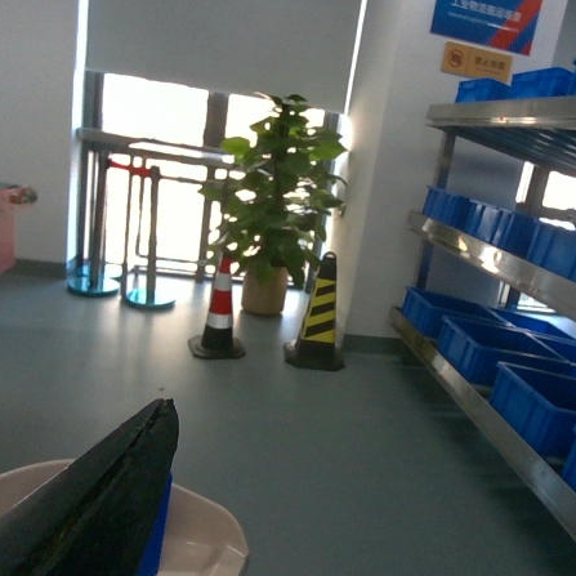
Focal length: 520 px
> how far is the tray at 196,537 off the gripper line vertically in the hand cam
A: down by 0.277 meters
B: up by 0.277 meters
A: down by 0.277 meters
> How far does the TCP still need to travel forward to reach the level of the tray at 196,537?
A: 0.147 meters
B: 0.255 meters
A: 0.147 meters
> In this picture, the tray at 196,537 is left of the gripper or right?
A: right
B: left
B: left
